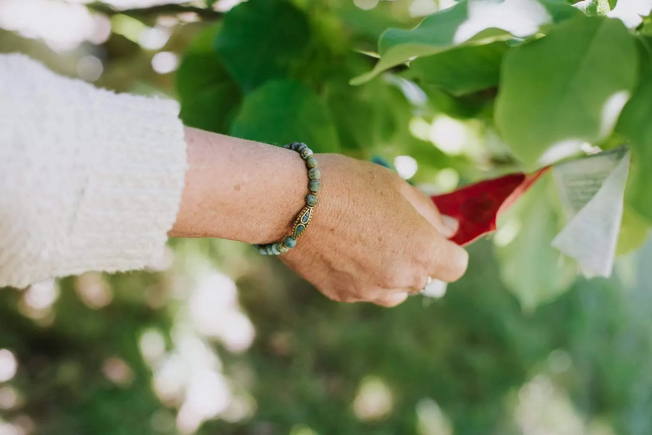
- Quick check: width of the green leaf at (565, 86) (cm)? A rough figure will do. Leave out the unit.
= 8
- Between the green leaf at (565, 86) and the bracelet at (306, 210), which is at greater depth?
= bracelet
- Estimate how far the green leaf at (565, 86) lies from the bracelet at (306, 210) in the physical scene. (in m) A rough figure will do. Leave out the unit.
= 0.17
